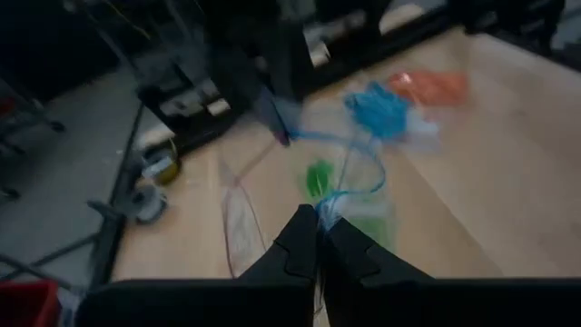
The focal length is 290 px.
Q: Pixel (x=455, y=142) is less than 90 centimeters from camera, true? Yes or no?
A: yes
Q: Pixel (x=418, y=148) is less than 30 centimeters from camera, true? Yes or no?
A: no
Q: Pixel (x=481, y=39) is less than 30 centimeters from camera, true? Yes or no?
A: no
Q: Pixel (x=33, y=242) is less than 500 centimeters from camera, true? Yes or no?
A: yes
